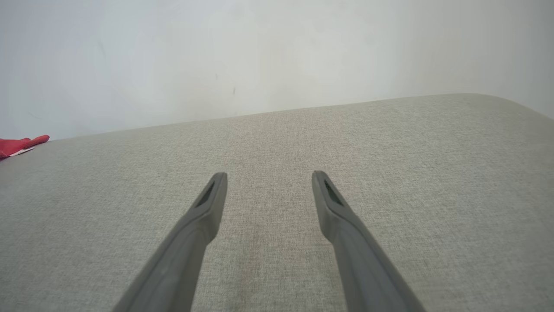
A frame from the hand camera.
What's the distance from my viewpoint to the surface at (442, 219)? (Unit: centimeters) Leave out the unit.
14.5
Please tell me the depth of the surface at (82, 254) as seen from the camera. (Unit: centimeters) Leave out the unit.
15.7
Distance from camera: which is greater, the pale wall seen at (277, 56) or the surface at (484, 231)? If something is missing from the image, reply "absent".
pale wall seen at (277, 56)
